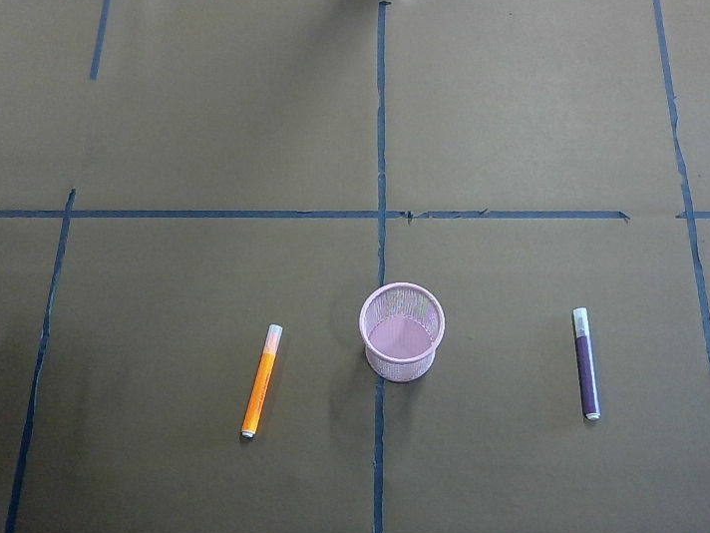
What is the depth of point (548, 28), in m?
1.008
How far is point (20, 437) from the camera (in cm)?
79.4
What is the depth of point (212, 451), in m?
0.791
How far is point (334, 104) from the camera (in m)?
0.960
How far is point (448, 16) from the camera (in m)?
1.018
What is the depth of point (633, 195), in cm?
91.4
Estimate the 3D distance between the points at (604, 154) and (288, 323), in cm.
47.5
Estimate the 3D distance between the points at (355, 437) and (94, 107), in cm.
57.8
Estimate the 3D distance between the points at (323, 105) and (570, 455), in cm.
55.7
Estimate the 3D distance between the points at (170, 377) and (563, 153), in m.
0.581
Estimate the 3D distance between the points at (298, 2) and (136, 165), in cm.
34.1
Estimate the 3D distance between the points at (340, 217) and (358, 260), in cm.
6.3
